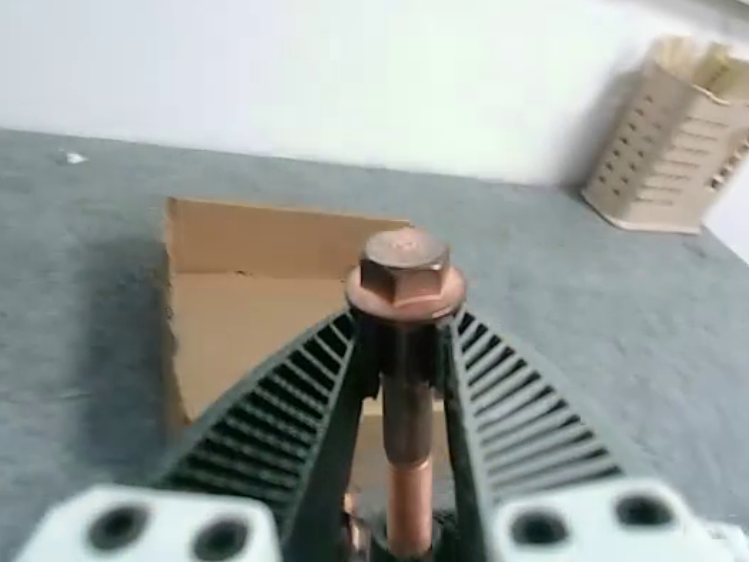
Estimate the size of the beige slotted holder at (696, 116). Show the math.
Physical span ≈ 20.8 cm
Edge pixels: (645, 228), (728, 54)
Apparent span = √((728 − 645)² + (228 − 54)²) = 193 px
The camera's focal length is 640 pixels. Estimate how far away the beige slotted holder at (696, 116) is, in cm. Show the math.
Depth = focal length × physical span / apparent span = 640 × 20.8 / 193 = 69.0 cm
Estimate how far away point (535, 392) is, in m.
0.097
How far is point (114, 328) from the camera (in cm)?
33.5
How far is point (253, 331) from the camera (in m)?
0.364
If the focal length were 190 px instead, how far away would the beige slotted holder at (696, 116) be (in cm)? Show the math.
Depth = focal length × physical span / apparent span = 190 × 20.8 / 193 = 20.5 cm
